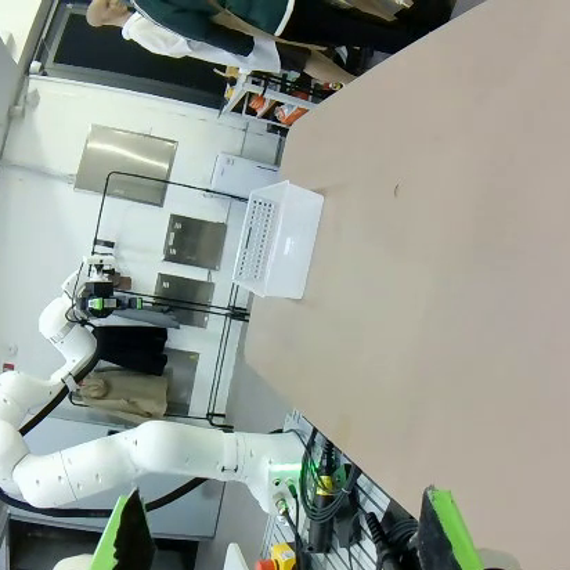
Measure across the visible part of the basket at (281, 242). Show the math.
Actual span: about 19.8 cm
Edges: (266, 296), (289, 183)
Apparent span = sqrt((289 - 266)^2 + (296 - 183)^2) = 115 px
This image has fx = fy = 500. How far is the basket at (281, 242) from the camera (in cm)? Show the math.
Distance from the camera = focal length * actual span / apparent span = 500 * 19.8 / 115 = 86.1 cm
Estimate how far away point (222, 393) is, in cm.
446.9
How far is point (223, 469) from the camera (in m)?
1.025
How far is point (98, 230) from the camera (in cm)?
382.2
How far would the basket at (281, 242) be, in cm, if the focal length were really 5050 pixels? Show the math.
Distance from the camera = focal length * actual span / apparent span = 5050 * 19.8 / 115 = 869.5 cm
